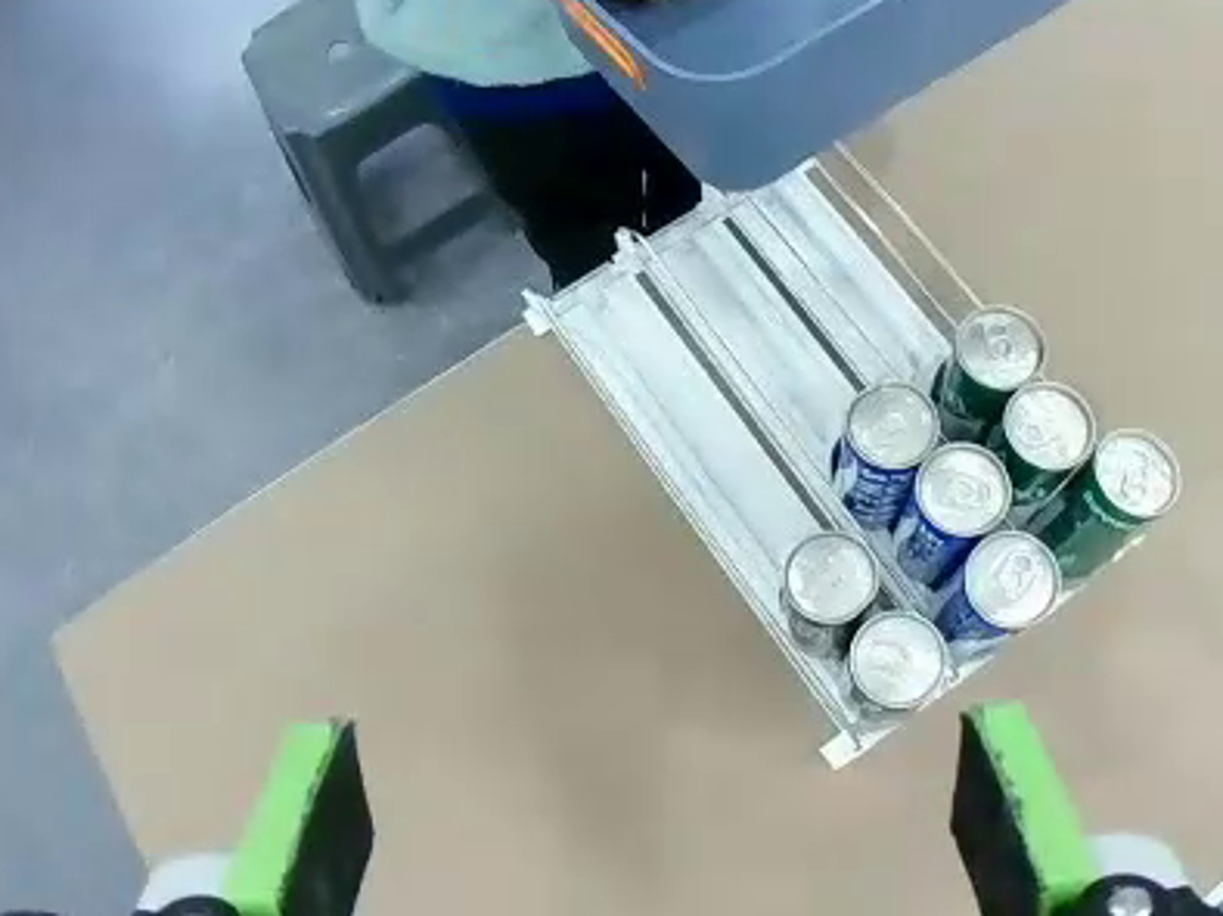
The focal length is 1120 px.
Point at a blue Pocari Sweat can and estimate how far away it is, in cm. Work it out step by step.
Position in the image: (889, 439)
Edge pixels: (846, 434), (915, 471)
Span in the image = √((915 - 846)² + (471 - 434)²) = 78 px
Actual span ≈ 4.2 cm
Distance = focal length × actual span / span in the image = 1120 × 4.2 / 78 = 60.3 cm
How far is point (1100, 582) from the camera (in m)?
0.690
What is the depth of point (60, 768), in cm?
156.5
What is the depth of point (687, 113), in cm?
50.7
